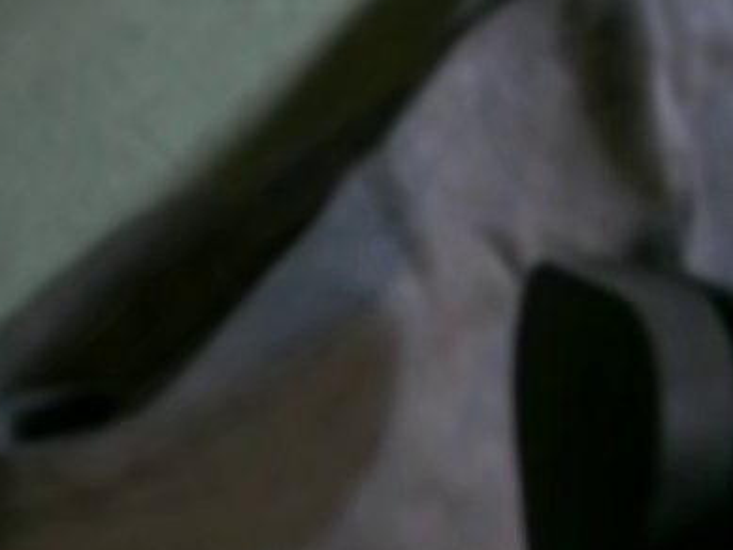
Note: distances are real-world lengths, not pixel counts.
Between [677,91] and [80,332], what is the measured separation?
10.2cm

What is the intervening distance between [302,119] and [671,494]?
0.295 feet

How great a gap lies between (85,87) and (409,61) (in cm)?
4.8

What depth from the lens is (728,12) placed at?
0.586 feet

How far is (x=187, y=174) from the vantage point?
0.471ft

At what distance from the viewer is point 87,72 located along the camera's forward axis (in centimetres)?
13.8

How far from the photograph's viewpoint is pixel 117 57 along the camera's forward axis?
140 mm

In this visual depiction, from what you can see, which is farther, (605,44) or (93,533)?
(605,44)

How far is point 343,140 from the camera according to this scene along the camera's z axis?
0.500ft

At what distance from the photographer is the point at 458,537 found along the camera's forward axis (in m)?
0.160

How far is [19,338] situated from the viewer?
13.4cm

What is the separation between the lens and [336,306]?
0.151 m

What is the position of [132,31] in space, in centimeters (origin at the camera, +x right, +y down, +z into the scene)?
(-3.2, -3.3, 14.1)

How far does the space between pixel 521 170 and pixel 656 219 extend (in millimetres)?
26

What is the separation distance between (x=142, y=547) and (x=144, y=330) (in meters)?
0.030

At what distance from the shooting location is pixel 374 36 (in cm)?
15.5

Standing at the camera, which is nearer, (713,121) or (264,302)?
(264,302)

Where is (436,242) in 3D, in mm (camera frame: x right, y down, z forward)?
(10, -5, 157)

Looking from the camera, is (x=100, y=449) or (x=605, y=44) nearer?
(x=100, y=449)

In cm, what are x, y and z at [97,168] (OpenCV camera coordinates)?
(-3.7, -1.4, 13.9)

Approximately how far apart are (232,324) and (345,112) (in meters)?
0.035
